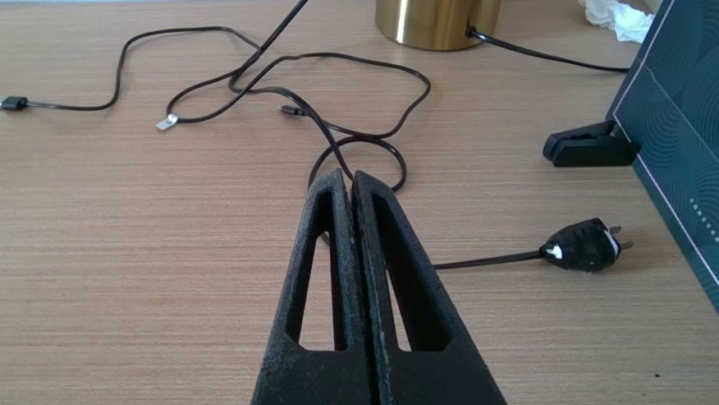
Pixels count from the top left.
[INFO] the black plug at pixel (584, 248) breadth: 31 mm
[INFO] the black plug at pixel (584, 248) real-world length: 47 mm
